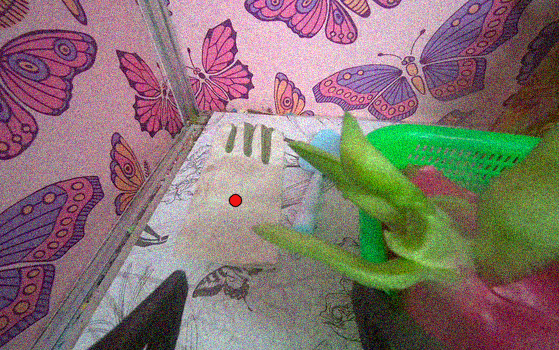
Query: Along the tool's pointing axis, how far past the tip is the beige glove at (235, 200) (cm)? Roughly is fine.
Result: 17 centimetres.
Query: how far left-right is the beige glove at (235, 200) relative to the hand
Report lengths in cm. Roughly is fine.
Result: Left by 5 centimetres.
